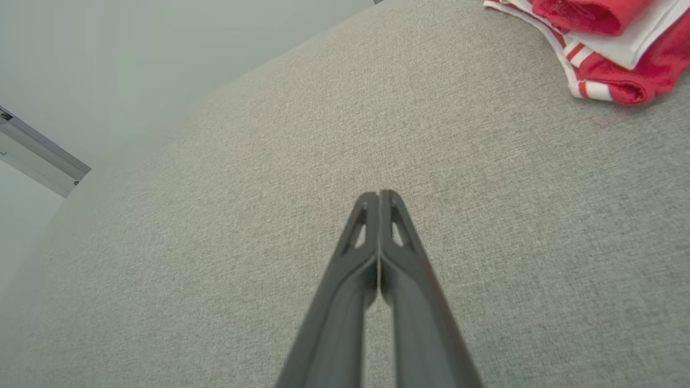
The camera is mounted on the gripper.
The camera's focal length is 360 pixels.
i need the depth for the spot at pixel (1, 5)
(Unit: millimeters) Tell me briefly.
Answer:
The depth of the spot at pixel (1, 5) is 752 millimetres.
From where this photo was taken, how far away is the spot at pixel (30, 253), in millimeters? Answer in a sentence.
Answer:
Along the camera's viewing axis, the spot at pixel (30, 253) is 525 millimetres out.
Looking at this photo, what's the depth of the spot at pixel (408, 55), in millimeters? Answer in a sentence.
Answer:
The distance between the lens and the spot at pixel (408, 55) is 297 millimetres.
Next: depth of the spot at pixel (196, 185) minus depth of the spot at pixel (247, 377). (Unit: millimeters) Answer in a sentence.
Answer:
How much farther the spot at pixel (196, 185) is than the spot at pixel (247, 377) from the camera: 136 millimetres.
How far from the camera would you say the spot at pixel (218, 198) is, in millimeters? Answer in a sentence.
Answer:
The distance between the lens and the spot at pixel (218, 198) is 317 millimetres.
